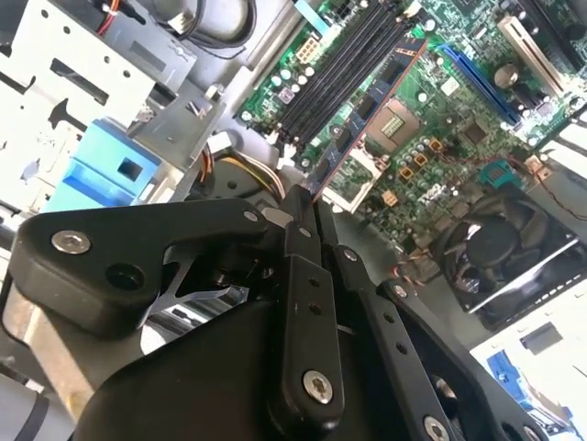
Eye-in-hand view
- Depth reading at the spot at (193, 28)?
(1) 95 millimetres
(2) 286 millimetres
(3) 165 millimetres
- (2)
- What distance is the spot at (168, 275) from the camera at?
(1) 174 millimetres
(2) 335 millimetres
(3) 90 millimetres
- (3)
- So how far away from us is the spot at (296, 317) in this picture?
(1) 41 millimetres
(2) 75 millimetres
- (2)
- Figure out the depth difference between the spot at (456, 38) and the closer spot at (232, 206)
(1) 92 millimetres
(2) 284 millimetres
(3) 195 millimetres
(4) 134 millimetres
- (3)
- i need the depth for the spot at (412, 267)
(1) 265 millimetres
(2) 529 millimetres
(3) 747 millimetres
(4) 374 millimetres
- (4)
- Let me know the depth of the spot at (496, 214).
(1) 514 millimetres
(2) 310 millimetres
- (2)
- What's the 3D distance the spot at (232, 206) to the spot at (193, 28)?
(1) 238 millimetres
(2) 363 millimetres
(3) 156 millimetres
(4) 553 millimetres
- (1)
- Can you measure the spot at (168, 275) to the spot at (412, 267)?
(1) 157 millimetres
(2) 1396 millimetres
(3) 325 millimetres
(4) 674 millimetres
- (3)
